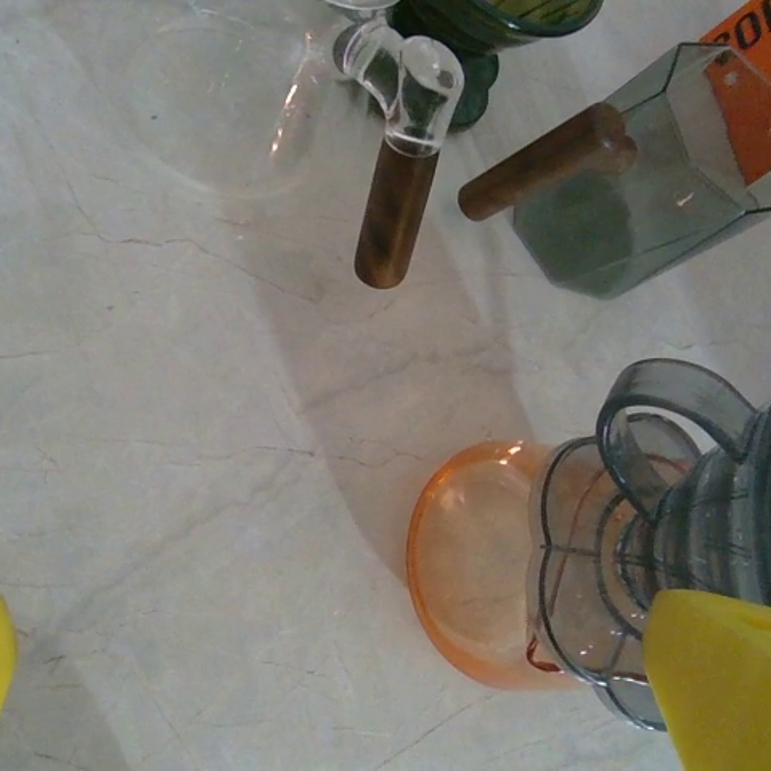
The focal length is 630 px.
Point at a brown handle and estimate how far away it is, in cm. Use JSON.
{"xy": [591, 140], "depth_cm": 23.9}
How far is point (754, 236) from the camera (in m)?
0.41
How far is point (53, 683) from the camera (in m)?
0.21
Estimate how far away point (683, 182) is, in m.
0.26
